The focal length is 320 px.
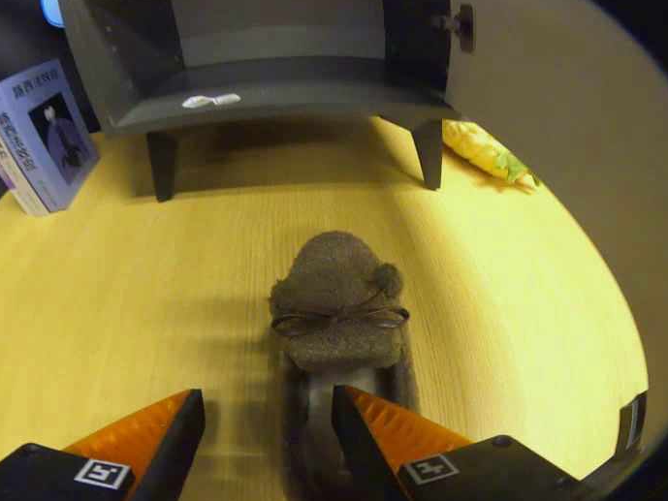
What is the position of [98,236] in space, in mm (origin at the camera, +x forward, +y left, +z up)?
(125, 115, 9)

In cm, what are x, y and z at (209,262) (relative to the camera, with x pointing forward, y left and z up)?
(12.1, 5.0, -0.5)

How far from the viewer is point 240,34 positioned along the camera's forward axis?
0.555 feet

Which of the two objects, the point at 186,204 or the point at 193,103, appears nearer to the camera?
the point at 193,103

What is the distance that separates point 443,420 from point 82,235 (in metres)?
0.187

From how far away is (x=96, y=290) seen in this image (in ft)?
0.347

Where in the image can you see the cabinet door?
(421, 35)

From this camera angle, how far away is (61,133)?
12.2 cm

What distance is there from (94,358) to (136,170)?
0.438 feet

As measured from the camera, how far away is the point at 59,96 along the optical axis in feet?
0.361

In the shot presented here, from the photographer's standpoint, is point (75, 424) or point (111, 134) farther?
point (111, 134)

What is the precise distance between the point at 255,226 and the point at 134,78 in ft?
0.329

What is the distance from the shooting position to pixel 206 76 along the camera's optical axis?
0.142 m

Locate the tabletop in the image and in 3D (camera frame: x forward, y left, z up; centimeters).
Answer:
(66, 308), at (9.8, 11.2, -2.8)

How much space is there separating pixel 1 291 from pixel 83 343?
76 millimetres

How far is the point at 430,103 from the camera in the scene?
0.369 ft

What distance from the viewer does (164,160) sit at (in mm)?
134

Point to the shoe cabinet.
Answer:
(260,18)

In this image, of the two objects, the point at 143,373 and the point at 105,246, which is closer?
the point at 143,373

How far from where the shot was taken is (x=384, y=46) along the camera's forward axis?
0.190m
